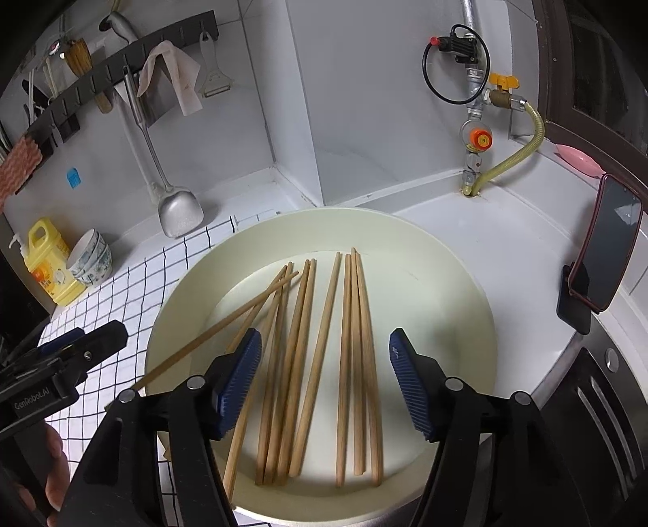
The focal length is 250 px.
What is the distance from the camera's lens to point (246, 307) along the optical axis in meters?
0.262

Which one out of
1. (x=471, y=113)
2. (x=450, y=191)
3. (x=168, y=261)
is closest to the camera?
(x=471, y=113)

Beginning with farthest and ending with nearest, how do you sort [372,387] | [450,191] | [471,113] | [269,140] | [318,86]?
1. [269,140]
2. [450,191]
3. [471,113]
4. [318,86]
5. [372,387]

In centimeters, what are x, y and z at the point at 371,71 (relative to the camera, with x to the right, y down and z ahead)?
(5.8, -25.6, 22.8)

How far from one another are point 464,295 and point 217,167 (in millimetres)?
516

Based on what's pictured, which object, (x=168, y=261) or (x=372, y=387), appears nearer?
(x=372, y=387)

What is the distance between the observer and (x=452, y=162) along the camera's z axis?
378 millimetres

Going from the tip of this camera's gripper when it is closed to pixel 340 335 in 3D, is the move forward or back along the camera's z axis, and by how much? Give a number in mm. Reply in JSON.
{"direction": "forward", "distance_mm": 96}

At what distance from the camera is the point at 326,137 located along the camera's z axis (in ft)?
0.898

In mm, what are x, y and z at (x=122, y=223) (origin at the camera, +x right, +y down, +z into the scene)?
(-474, -123, 427)

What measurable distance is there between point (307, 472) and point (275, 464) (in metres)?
0.026

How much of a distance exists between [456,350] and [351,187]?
9.98 inches

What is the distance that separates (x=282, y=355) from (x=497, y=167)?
0.412 metres

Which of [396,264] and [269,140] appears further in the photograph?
[269,140]

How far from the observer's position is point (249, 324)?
24.7 cm

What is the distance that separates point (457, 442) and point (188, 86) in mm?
507

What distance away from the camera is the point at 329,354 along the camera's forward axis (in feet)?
0.702

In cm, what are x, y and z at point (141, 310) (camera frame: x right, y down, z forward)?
(-29.5, 5.4, 31.6)

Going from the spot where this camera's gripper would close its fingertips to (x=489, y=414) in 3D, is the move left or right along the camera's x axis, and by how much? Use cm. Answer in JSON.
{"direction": "right", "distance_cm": 5.4}

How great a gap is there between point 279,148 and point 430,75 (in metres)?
0.311

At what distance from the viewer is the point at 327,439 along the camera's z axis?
163 millimetres

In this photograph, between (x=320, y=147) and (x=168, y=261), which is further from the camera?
(x=168, y=261)

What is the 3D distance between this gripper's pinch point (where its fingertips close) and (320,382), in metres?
0.086

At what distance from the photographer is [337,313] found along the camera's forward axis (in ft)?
0.795

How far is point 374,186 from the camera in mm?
350

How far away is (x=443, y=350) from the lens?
196 mm

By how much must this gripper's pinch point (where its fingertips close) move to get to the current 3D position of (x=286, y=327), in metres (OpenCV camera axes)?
(-0.039, 0.013, 0.111)
